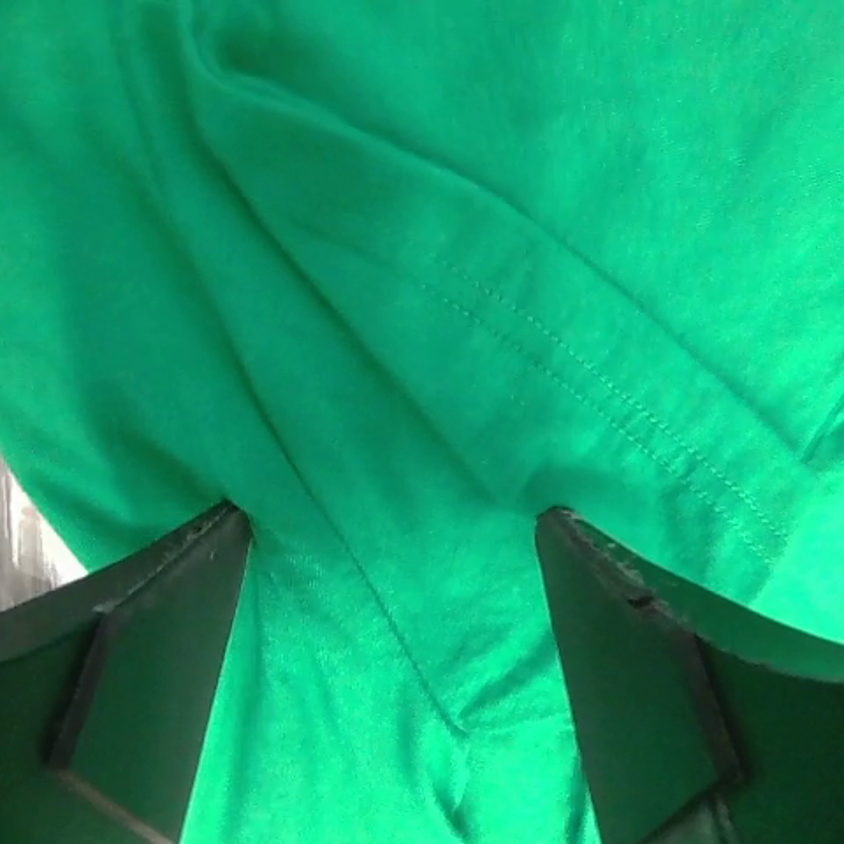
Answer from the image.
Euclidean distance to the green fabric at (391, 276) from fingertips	53 millimetres.
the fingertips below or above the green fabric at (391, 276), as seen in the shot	Below.
